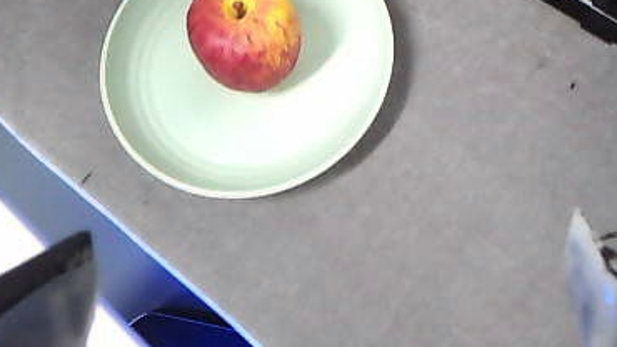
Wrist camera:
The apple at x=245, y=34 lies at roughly 18.0 inches from the camera.
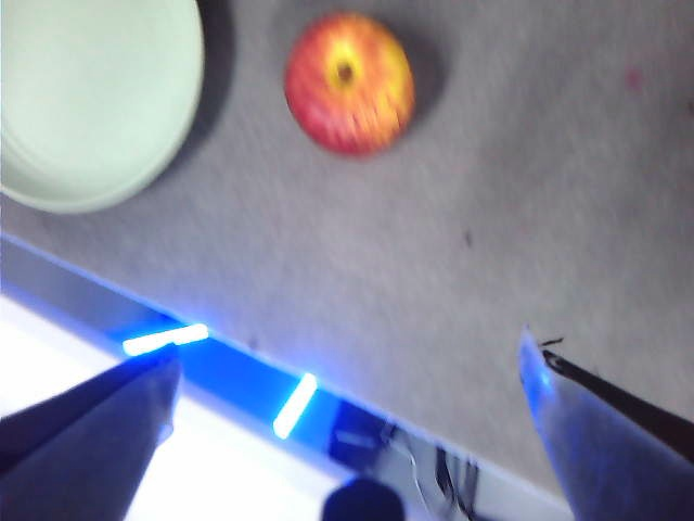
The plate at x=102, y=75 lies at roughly 13.4 inches from the camera.
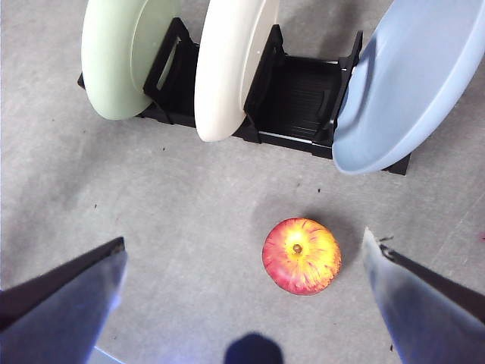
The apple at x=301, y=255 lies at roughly 12.1 inches from the camera.
